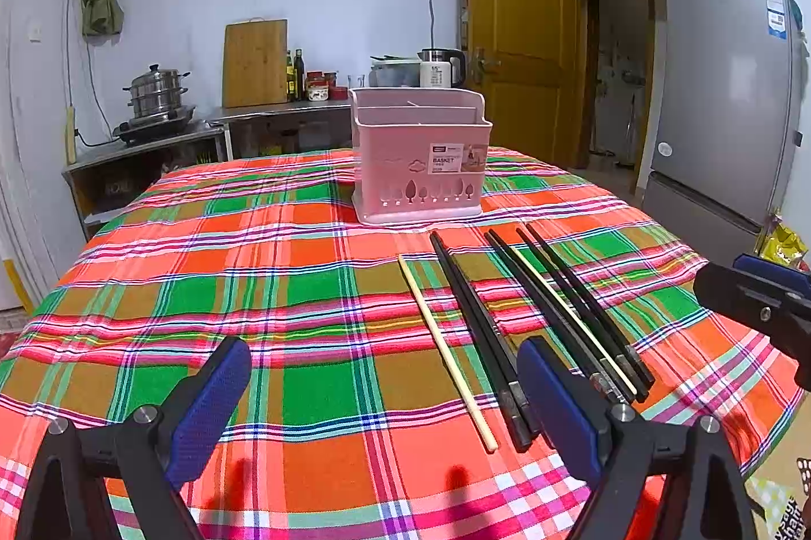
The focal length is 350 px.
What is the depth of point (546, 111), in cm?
179.9
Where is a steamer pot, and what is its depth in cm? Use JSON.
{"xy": [158, 93], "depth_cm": 113.5}
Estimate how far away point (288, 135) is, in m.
1.612
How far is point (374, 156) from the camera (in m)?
0.348
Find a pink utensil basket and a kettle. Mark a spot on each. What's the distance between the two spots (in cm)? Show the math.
Pink utensil basket: pixel (418, 159), depth ~ 35.7 cm
Kettle: pixel (440, 68), depth ~ 138.2 cm
Difference across the image ~ 69.6 cm
Depth difference = 138.2 - 35.7 = 102.5 cm
Total distance = sqrt(difference across the image**2 + depth difference**2) = sqrt(69.6**2 + 102.5**2) = 123.9 cm
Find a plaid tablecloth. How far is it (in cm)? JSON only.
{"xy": [274, 298], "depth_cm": 26.5}
